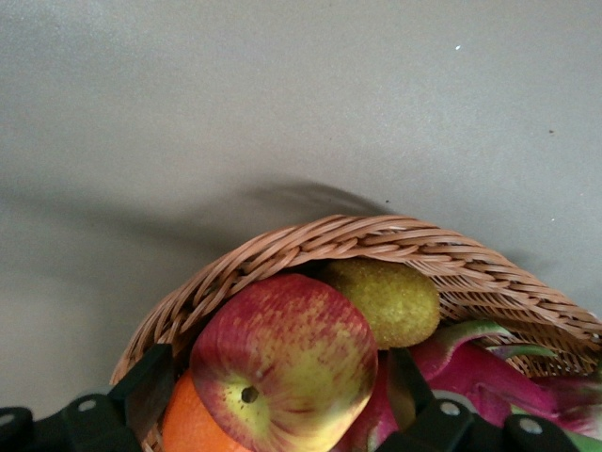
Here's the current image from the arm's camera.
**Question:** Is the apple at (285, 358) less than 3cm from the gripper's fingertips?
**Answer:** No.

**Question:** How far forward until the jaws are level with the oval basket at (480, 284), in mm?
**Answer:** It's 27mm.

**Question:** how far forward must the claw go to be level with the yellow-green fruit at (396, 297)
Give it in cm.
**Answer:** Approximately 1.1cm.

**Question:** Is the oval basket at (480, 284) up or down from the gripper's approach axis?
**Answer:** It's up.

